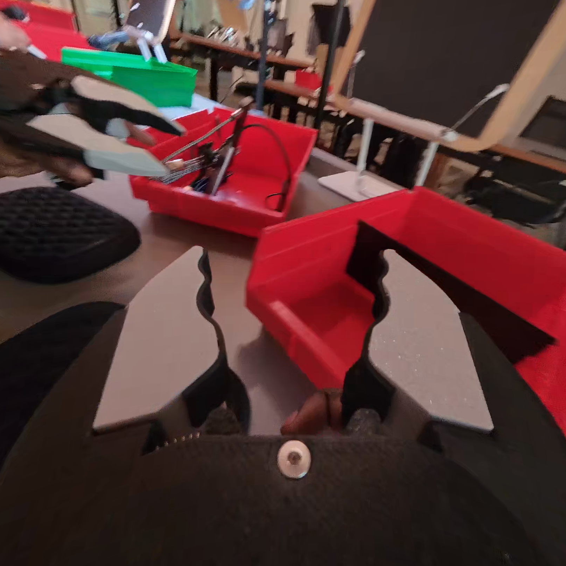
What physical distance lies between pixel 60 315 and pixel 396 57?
0.614 metres

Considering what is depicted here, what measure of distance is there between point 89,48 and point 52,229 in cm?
126.7

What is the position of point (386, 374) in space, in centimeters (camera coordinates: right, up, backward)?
(2.6, -2.2, -7.0)

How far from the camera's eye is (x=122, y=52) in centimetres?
376.1

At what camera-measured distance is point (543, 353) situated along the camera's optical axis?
0.219m

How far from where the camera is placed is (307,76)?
2118 millimetres

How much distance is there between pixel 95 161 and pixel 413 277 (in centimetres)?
24.8

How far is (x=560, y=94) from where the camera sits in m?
4.404

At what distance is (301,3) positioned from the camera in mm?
4441

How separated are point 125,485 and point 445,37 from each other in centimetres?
62.9

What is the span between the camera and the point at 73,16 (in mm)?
1404

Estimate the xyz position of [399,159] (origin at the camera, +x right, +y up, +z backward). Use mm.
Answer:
(881, 947, -2022)

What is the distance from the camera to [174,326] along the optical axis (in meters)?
0.085

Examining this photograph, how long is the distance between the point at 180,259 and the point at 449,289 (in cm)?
24.5

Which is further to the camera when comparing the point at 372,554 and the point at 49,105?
the point at 49,105

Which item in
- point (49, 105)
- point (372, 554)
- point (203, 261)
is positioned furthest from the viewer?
point (49, 105)

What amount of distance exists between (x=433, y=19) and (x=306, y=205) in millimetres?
360

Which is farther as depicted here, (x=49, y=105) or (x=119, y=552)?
(x=49, y=105)

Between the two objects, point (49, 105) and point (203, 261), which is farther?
point (49, 105)

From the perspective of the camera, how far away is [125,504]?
4.8 centimetres

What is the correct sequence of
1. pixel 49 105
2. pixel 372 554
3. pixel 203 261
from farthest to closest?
pixel 49 105, pixel 203 261, pixel 372 554

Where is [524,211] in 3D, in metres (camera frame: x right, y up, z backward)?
(1.388, 0.421, -1.533)

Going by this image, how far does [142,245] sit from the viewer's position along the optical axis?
345mm
